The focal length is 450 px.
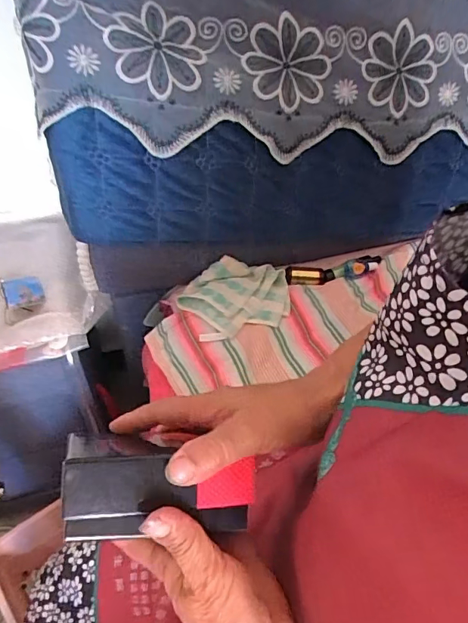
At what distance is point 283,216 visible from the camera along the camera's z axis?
668 millimetres

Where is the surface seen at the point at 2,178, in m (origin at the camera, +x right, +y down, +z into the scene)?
(-0.412, -0.235, 0.845)

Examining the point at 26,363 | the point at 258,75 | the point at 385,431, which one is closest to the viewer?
the point at 385,431

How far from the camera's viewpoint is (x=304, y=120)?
606 millimetres

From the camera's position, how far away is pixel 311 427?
27.2 cm

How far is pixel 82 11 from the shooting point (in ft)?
1.78

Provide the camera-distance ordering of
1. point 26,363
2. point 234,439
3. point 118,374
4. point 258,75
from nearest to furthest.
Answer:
point 234,439 → point 258,75 → point 26,363 → point 118,374

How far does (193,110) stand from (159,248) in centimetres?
18.2

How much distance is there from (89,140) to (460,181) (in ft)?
1.79

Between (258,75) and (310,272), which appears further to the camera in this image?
(310,272)

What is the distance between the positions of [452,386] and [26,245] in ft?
2.89

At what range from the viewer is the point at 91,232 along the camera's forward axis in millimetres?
617

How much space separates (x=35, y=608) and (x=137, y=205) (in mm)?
480

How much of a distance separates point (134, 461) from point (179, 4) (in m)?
0.54

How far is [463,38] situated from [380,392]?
0.60m

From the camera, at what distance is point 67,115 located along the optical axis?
1.800 ft

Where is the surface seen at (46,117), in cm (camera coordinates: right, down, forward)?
(-21.9, -22.6, 55.7)

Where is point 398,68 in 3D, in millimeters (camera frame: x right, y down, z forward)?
(213, -313, 603)

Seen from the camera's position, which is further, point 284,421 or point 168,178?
point 168,178

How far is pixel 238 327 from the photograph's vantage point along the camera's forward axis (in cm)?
64.4

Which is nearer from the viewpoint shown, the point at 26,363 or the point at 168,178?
the point at 168,178

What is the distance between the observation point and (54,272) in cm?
80.6

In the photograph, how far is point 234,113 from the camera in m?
0.58
